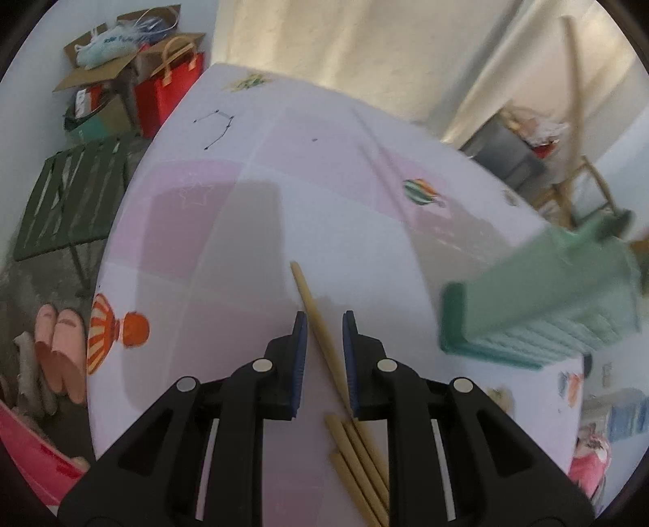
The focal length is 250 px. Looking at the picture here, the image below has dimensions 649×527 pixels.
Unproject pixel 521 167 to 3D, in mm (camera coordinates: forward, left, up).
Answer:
(1110, -1200, 557)

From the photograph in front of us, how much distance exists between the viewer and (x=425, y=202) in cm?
21.2

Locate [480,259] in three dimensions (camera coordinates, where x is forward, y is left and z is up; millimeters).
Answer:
(210, -150, -1)

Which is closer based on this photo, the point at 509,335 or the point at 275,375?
the point at 275,375

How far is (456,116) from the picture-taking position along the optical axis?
110.0cm

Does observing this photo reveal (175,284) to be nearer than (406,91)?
Yes

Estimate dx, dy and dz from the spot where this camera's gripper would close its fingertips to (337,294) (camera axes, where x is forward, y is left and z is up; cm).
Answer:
(1.7, -0.7, 1.3)

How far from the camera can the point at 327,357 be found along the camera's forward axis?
0.421ft

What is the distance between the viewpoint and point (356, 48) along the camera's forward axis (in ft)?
2.768

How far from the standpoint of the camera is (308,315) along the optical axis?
0.136m

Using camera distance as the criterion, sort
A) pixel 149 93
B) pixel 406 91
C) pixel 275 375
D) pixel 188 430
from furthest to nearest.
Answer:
pixel 406 91
pixel 149 93
pixel 275 375
pixel 188 430

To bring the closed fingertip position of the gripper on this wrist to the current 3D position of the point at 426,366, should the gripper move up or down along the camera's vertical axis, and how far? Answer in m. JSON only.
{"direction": "down", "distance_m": 0.037}

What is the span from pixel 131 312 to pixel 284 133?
0.581ft

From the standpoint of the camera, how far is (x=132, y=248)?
0.118 metres

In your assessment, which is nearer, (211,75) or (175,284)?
(175,284)

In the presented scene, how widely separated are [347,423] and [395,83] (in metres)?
1.330

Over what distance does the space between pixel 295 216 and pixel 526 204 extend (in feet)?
1.363

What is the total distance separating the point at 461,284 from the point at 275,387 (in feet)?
0.522

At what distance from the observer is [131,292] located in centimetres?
10.8

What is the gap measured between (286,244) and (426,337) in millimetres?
111

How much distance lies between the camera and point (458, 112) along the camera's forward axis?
1075mm

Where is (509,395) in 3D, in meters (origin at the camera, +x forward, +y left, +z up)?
(0.157, -0.168, -0.126)

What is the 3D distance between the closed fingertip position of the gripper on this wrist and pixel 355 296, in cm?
2.9

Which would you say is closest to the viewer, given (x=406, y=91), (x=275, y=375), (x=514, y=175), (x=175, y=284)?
(x=275, y=375)

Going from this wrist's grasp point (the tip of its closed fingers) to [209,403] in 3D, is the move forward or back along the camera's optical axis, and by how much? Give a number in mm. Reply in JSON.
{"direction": "back", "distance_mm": 67}

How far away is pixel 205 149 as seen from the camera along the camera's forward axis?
163 millimetres
